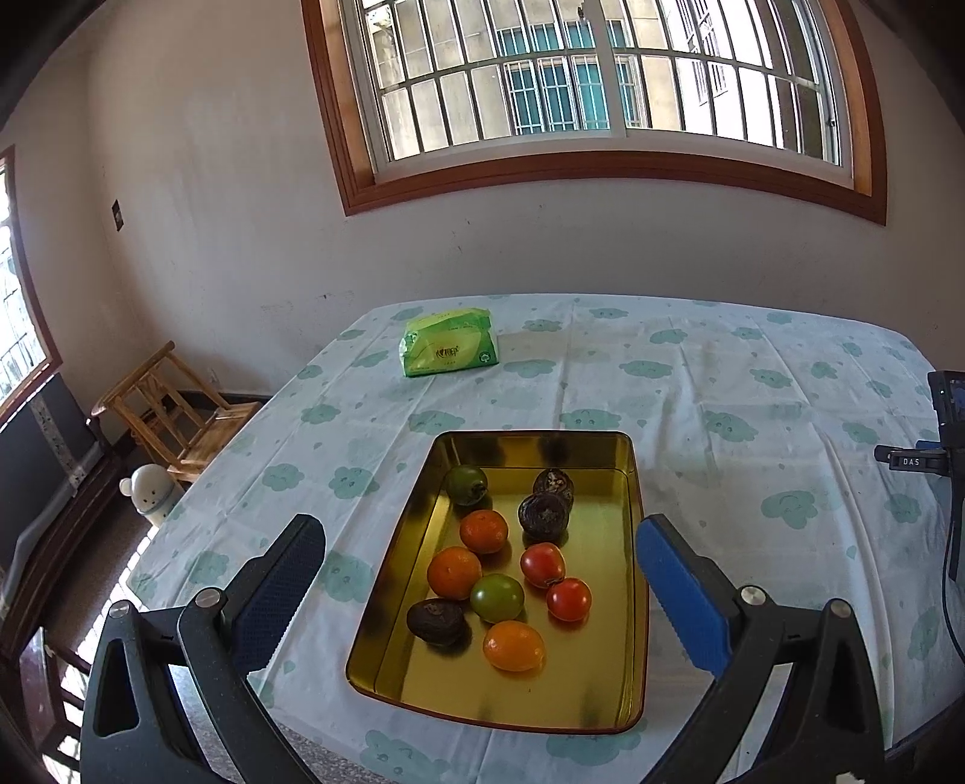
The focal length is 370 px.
- With a dark bar growing down from the image's top, would the green tissue pack stay uncovered longer than the green tomato at pixel 497,594?
= no
- If the gripper traveled in a straight line from the camera to each object, which trip would be longer, the green tomato at pixel 497,594 or the green tissue pack?
= the green tissue pack
- If you slide a card upward over the picture from the bottom, which of the green tomato at pixel 497,594 or the green tissue pack disappears later?
= the green tissue pack
- Suppose someone stood far beyond both objects, looking straight back toward the camera. Which would be farther from them, the green tissue pack or the green tomato at pixel 497,594?
= the green tomato
